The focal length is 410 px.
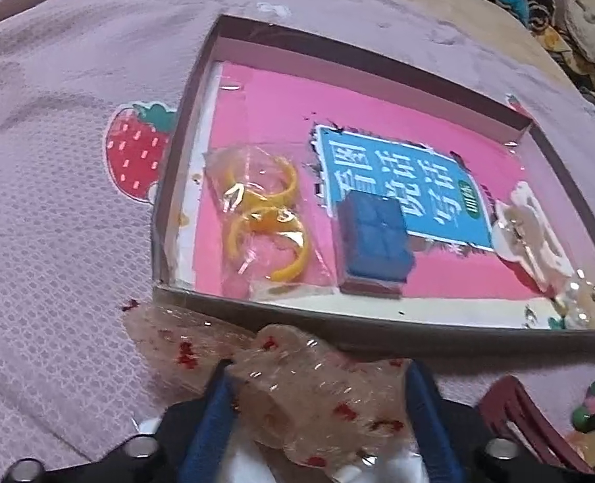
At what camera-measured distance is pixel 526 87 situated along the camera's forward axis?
489mm

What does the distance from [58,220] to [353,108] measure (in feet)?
0.716

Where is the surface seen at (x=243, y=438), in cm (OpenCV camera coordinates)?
(-2.0, 6.9, 13.0)

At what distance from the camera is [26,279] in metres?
0.143

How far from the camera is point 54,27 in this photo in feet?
0.750

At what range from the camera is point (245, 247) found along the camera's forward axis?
0.174 meters

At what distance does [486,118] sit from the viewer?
1.105 ft

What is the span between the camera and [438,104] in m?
0.325

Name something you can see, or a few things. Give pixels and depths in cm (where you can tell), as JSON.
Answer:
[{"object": "sheer red-dotted scrunchie", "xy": [301, 387], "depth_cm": 11.7}, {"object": "tray", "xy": [386, 71], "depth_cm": 30.3}, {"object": "bangles", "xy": [264, 222]}]

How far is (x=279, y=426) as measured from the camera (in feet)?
0.382

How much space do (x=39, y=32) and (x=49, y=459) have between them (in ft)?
0.897

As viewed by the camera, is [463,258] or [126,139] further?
[463,258]

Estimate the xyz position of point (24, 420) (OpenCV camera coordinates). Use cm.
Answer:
(-10.0, 6.2, 11.1)

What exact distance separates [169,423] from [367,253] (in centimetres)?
11.6

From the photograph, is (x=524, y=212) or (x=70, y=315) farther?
(x=524, y=212)

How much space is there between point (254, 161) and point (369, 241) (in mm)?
69

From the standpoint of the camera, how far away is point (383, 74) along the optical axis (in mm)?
304

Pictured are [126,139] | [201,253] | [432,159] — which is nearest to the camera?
[201,253]
